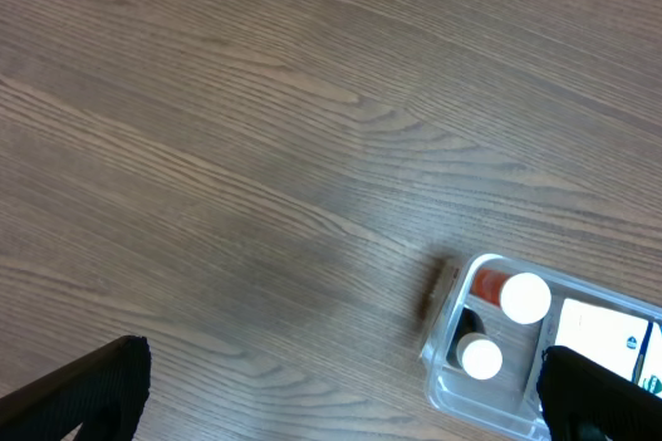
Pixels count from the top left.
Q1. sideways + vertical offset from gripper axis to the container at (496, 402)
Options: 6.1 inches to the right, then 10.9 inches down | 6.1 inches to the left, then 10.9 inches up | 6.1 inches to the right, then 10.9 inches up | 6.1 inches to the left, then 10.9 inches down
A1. 6.1 inches to the right, then 10.9 inches down

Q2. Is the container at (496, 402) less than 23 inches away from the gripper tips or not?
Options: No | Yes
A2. Yes

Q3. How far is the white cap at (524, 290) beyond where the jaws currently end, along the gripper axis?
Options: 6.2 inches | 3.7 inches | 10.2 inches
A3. 6.2 inches

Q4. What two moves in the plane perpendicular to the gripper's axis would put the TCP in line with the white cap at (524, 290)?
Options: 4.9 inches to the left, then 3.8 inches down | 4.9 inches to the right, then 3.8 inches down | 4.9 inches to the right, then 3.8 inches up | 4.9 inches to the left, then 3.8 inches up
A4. 4.9 inches to the right, then 3.8 inches down

